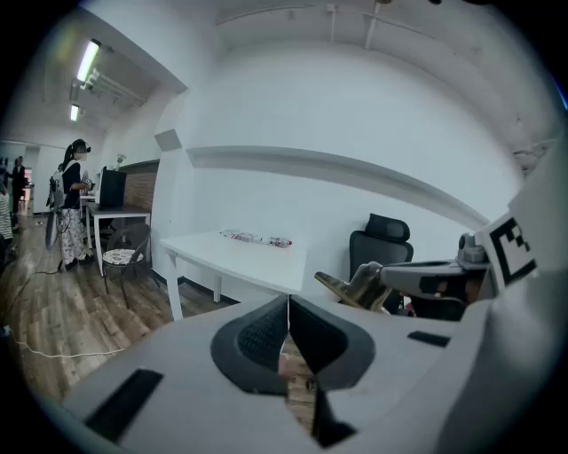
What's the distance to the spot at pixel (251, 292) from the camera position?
117.1 centimeters
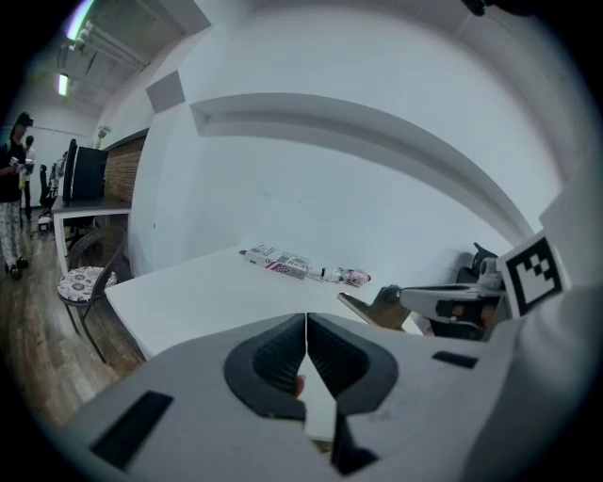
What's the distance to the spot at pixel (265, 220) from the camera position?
69.4 centimeters
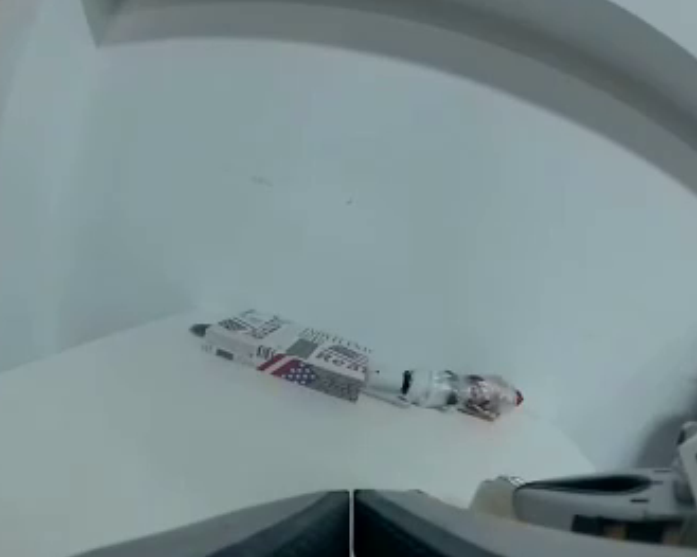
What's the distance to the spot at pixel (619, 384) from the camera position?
53.1 centimeters
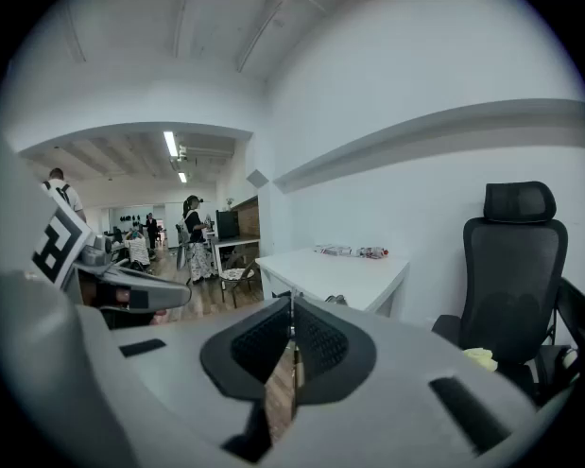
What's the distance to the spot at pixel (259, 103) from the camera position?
150.3 centimeters
